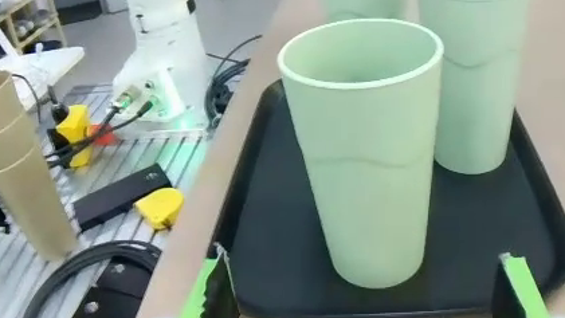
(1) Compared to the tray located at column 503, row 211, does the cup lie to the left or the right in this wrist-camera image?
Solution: Left.
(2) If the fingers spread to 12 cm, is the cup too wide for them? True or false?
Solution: False.
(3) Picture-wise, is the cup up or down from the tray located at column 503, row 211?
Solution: Up.
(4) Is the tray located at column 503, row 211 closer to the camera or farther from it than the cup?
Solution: Farther.
